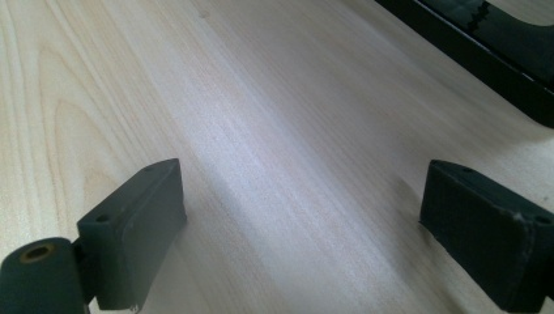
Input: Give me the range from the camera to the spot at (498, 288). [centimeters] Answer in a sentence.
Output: The image puts the spot at (498, 288) at a depth of 6.4 cm.
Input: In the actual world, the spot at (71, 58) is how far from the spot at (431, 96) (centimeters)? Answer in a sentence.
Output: Measured point to point, the spot at (71, 58) and the spot at (431, 96) are 17.3 cm apart.
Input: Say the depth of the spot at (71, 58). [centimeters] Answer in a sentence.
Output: Measured from the camera, the spot at (71, 58) is 13.9 cm away.
